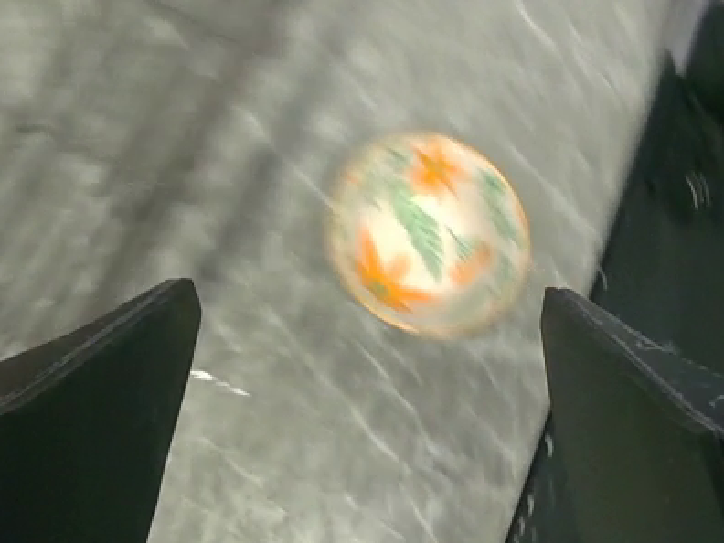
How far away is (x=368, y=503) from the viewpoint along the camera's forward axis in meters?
0.44

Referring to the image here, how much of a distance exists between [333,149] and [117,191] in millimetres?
141

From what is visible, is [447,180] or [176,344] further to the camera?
[447,180]

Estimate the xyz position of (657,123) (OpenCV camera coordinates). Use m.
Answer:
(0.228, -0.114, 0.535)

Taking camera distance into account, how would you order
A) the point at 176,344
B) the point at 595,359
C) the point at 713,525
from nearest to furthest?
1. the point at 713,525
2. the point at 595,359
3. the point at 176,344

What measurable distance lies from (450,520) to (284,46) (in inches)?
13.01

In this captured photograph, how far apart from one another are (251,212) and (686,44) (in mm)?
377

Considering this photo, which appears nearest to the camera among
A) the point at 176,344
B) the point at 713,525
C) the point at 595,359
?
the point at 713,525

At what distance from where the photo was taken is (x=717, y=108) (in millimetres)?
520

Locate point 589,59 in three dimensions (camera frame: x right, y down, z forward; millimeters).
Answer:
(177, -165, 537)

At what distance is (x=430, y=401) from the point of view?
1.506 feet

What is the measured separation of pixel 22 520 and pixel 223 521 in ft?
1.18

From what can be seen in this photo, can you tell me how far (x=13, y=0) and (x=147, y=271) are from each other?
204 mm

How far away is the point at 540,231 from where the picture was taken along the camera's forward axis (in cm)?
49.8

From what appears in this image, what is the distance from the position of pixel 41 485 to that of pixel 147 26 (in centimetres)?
44.6

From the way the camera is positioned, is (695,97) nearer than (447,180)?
No

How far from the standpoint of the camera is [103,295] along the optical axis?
43.8cm

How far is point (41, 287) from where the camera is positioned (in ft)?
1.42

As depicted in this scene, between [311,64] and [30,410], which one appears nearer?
[30,410]

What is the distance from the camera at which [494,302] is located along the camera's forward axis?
0.43 m

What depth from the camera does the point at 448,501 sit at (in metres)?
0.45

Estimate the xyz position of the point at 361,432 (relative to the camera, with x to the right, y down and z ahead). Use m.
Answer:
(0.000, 0.098, 0.448)

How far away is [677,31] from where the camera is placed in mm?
558
